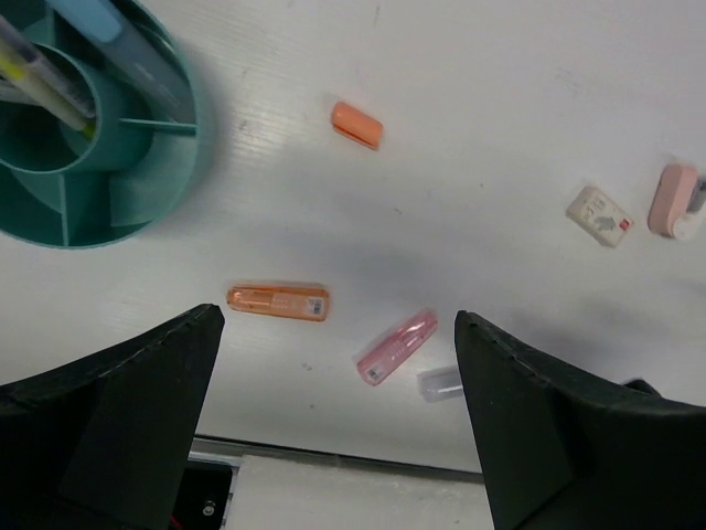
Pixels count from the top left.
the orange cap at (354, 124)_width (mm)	20
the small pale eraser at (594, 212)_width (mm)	33
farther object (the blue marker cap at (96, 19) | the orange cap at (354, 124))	orange cap
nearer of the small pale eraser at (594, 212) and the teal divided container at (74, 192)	teal divided container
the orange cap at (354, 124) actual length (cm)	4.1
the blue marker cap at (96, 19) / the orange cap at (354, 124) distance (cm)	17.4
